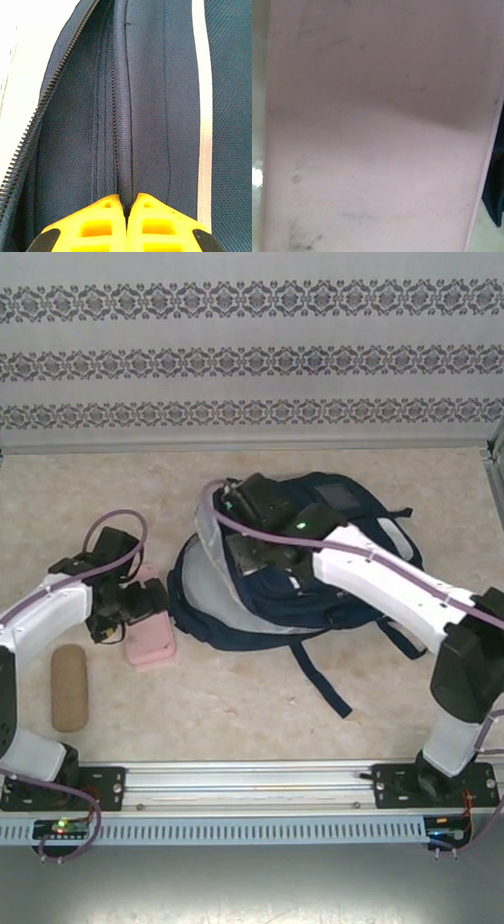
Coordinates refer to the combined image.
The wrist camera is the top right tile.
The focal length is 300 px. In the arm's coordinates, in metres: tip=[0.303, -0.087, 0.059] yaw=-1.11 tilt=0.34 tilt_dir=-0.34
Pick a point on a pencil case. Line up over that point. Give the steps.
Pencil case: at (383, 82)
Where the gripper would land: (348, 147)
Gap right in the picture ≈ 0.007 m
Gap up in the picture ≈ 0.036 m
Picture right, in the arm's axes = (cos(yaw), sin(yaw)) = (cos(-1.11), sin(-1.11)) = (0.445, -0.896)
Picture up, in the arm's axes = (-sin(yaw), cos(yaw)) = (0.896, 0.445)
Move = gap right · picture right + gap up · picture up = 0.007 · (0.445, -0.896) + 0.036 · (0.896, 0.445) = (0.035, 0.010) m
New position = tip + move = (0.303, -0.087) + (0.035, 0.010) = (0.338, -0.077) m
Length of the move = √(0.035² + 0.010²) = 0.036 m
Lined up before the move (within 0.02 m)? 0.036 ≥ 0.02, so no
